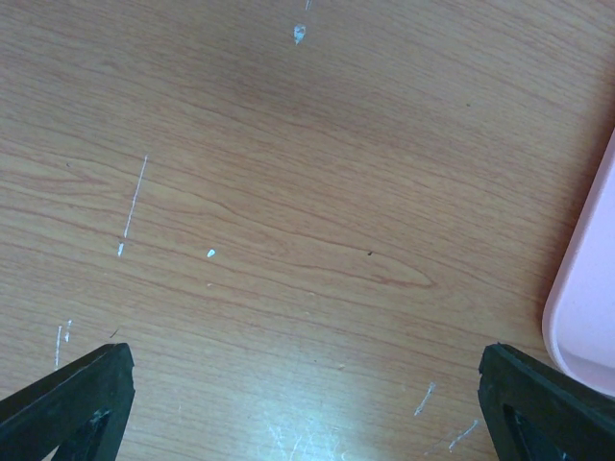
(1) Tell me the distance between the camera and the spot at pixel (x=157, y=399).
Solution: 6.9 inches
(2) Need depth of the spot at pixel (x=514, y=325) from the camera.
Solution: 7.5 inches
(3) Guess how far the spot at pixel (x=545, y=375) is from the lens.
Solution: 2.9 inches
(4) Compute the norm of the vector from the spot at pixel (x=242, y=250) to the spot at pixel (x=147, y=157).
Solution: 2.3 inches
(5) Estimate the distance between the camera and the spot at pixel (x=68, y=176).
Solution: 6.4 inches
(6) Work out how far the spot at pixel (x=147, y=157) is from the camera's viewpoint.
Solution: 6.6 inches
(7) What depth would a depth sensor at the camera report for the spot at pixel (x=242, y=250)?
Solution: 6.8 inches
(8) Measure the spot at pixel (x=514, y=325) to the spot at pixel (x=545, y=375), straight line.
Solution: 5.3 inches
